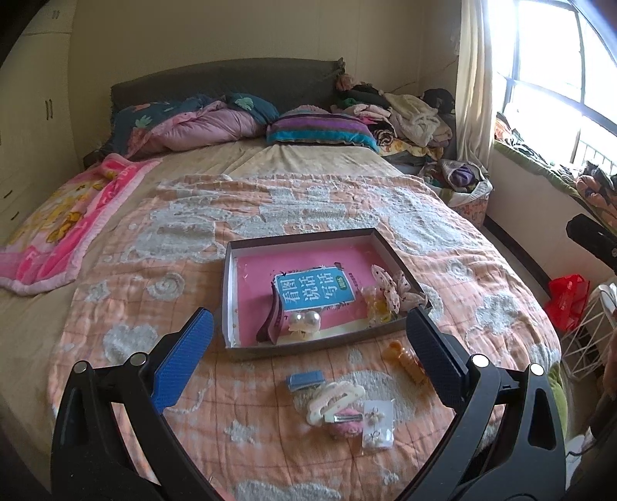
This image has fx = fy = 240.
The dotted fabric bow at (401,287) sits 14.0 inches from the camera.
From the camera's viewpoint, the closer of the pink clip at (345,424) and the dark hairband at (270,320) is the pink clip.
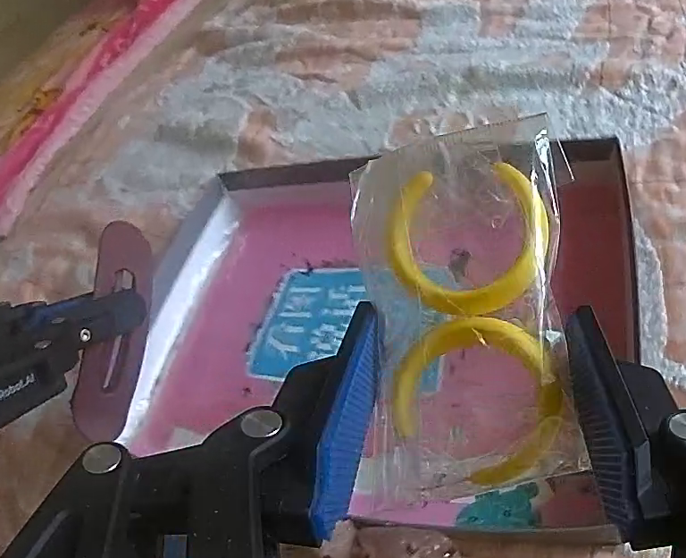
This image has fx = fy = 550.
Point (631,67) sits 14.7 inches from the camera.
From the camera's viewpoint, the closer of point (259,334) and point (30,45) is point (259,334).
